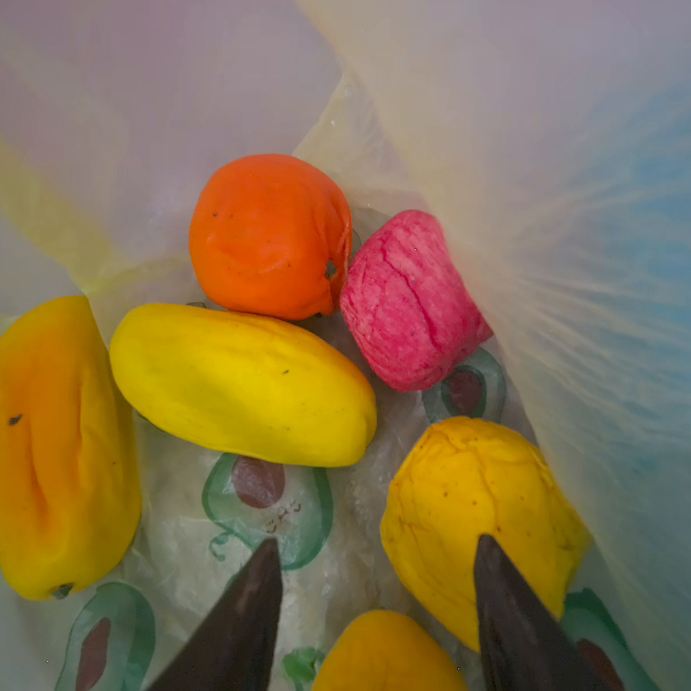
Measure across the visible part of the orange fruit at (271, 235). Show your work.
Real size: about 6.7 cm
Edges: (257, 313), (286, 155)
Apparent size = sqrt((286 - 257)^2 + (313 - 155)^2) = 161 px
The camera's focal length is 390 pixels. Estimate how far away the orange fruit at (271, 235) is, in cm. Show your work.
Depth = focal length * real size / apparent size = 390 * 6.7 / 161 = 16.2 cm
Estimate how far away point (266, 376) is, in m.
0.152
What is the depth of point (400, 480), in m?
0.134
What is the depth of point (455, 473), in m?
0.124
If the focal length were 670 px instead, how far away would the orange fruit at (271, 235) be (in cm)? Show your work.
Depth = focal length * real size / apparent size = 670 * 6.7 / 161 = 27.9 cm
